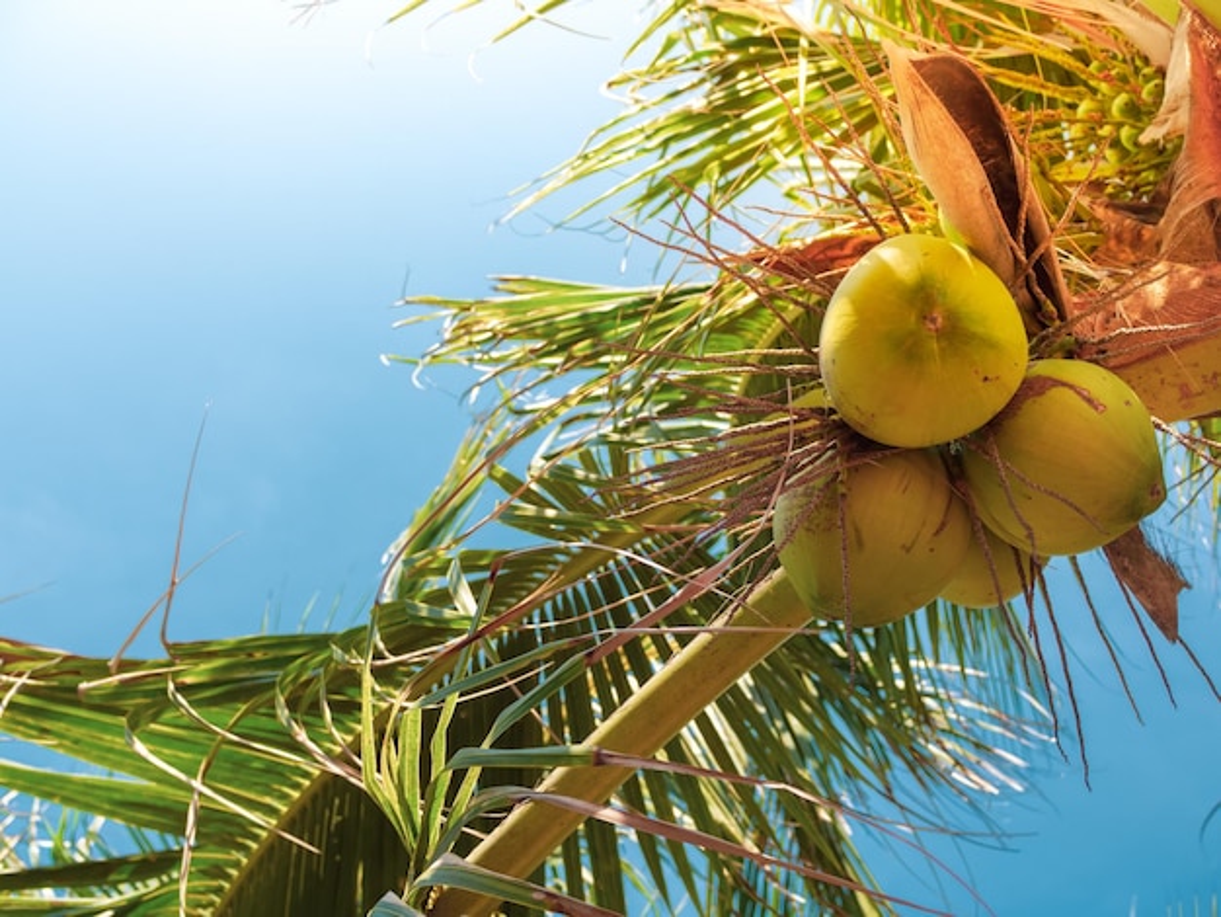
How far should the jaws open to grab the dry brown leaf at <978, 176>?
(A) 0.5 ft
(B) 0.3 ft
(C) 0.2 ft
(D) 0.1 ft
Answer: (B)
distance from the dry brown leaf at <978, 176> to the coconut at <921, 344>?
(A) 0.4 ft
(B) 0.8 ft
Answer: (B)
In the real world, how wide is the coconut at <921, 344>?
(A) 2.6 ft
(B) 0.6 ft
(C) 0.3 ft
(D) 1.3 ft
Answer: (B)
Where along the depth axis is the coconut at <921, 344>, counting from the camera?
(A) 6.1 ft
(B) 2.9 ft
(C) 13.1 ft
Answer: (A)
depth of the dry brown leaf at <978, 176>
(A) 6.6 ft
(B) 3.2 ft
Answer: (A)
